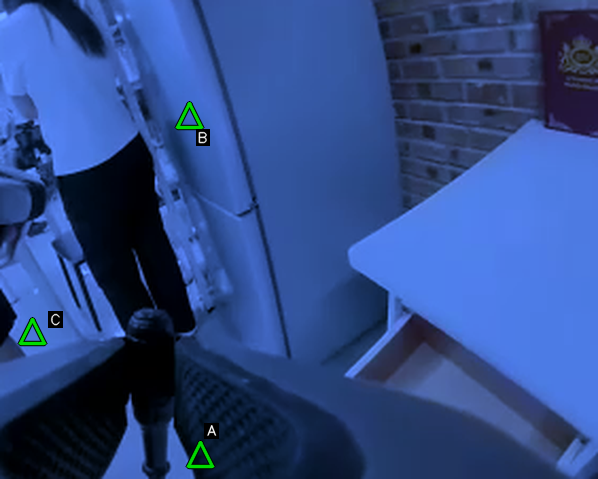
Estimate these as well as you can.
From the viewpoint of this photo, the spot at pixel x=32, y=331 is 127.8 cm away.
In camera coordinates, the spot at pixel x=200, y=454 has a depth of 9.2 cm.
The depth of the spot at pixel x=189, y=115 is 65.4 cm.
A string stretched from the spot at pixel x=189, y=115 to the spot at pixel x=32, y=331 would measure 149.7 cm.
